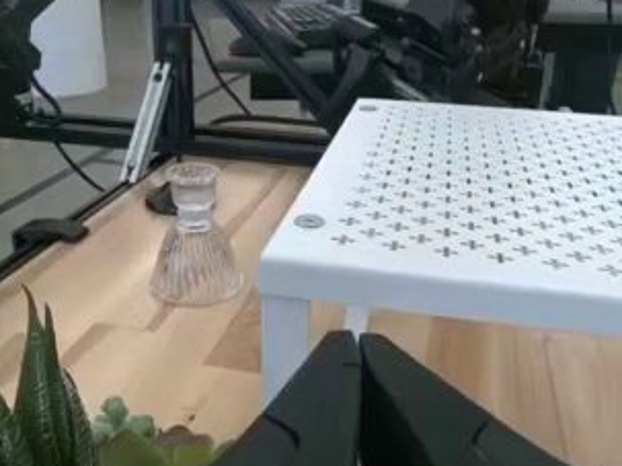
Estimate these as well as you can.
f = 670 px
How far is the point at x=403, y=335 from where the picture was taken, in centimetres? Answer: 44.2 cm.
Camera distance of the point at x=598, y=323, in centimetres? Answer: 19.0 cm.
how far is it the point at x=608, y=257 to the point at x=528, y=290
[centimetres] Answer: 3.7 cm.
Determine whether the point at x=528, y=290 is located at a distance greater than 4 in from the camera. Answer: Yes.
